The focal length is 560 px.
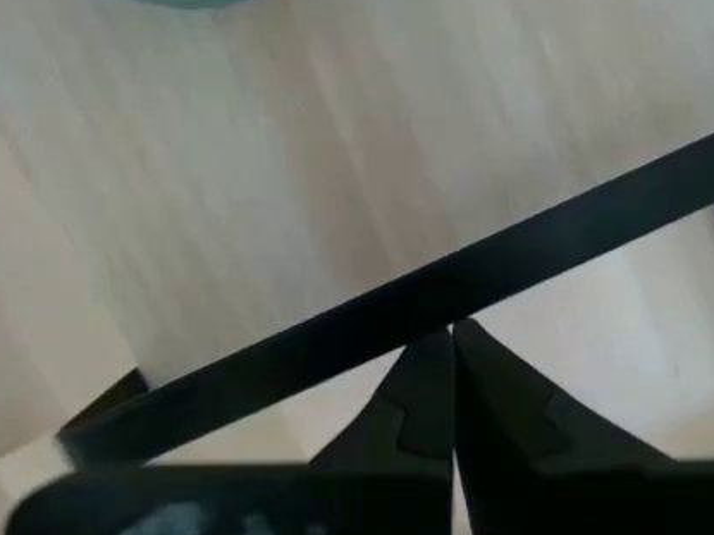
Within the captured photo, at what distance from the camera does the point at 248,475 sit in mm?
35

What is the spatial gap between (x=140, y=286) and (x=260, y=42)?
59mm

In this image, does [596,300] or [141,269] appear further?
[596,300]

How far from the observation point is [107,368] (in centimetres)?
28.0

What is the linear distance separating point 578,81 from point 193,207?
87mm

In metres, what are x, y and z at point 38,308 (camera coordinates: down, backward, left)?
(0.020, -0.275, 0.153)

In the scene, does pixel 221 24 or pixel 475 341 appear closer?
pixel 475 341

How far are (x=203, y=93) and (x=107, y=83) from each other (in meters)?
0.020

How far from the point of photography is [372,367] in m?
0.281

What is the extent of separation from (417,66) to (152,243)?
69 mm

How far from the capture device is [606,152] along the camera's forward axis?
0.117 metres

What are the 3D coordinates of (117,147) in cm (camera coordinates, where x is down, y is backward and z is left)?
(-2.6, -12.0, 5.1)

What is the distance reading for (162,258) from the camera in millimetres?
124

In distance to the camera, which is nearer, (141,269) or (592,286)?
(141,269)

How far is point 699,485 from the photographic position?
3.3 cm

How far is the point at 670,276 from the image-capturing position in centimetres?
27.3

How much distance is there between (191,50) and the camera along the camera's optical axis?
0.381 feet

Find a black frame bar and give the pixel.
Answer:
[563, 258]
